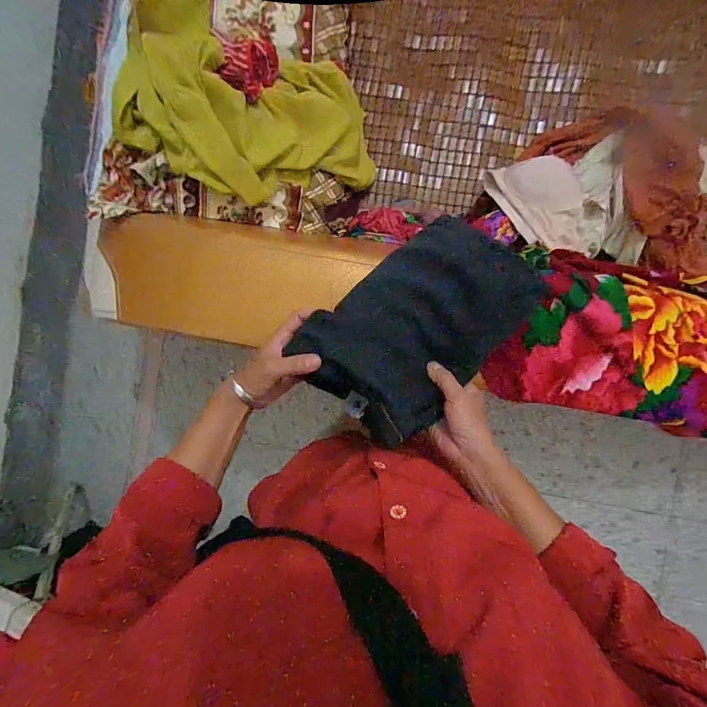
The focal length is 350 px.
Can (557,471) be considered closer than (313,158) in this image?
No

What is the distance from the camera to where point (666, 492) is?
44.70 inches

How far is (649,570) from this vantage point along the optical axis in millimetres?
1057

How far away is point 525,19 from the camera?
71.1 centimetres

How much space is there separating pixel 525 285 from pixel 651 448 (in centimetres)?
106.7

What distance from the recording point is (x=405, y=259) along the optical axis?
0.459 meters

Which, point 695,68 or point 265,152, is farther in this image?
point 695,68

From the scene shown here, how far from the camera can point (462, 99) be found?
0.742m

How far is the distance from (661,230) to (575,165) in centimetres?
18.4

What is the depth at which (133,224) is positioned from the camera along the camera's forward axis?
515 millimetres

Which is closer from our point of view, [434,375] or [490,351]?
[434,375]

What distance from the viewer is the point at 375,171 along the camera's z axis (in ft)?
2.477

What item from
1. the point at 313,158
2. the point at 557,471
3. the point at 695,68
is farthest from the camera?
the point at 557,471

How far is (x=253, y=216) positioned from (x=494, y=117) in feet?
1.809

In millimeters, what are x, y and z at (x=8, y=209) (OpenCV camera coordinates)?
(-1090, -454, 1107)

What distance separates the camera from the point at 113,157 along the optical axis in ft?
1.916

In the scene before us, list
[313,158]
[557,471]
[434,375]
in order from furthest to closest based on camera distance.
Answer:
[557,471] > [313,158] > [434,375]

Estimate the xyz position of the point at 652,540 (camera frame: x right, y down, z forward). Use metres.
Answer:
(0.983, 0.615, 1.150)

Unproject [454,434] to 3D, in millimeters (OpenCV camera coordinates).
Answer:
(105, 84, 363)

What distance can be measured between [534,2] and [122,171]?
854mm

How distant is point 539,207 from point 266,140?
460 millimetres

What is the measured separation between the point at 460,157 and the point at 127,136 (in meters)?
0.624

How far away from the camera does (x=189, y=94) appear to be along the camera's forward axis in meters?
0.531
